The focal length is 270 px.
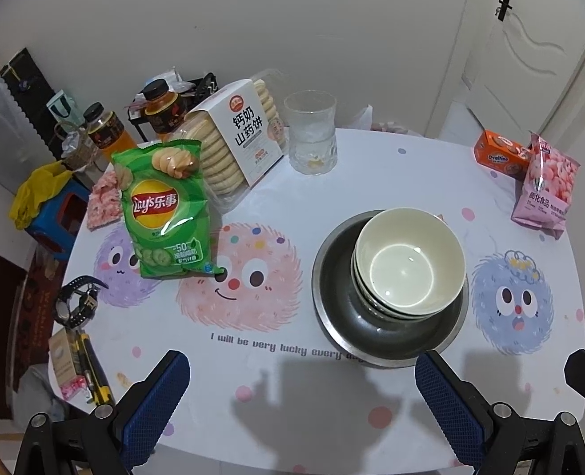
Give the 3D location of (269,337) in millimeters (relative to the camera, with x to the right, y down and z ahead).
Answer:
(-30, 123, 323)

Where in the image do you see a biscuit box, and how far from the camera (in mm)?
[237, 140], 367 mm

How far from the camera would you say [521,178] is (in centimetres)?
39.9

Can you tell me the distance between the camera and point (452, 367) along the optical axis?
0.279 metres

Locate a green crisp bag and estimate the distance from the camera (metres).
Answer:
[164, 211], 0.313 metres

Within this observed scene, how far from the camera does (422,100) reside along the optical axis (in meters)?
0.937

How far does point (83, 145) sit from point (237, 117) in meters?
1.184

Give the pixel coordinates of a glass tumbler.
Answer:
[311,137]

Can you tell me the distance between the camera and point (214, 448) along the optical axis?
25.9 centimetres

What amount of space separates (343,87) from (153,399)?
1.121m

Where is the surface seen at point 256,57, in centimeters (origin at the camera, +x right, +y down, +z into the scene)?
(-13.6, -67.7, 85.5)

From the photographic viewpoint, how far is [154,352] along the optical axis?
0.324 m

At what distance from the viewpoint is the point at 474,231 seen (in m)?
0.364

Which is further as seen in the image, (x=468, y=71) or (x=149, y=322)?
(x=468, y=71)

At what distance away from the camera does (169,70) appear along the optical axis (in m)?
0.851

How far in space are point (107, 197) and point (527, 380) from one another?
769mm

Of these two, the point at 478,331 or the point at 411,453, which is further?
the point at 478,331

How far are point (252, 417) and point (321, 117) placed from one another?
0.394 meters

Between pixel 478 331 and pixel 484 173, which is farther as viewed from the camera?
pixel 484 173

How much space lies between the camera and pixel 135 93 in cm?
95.9
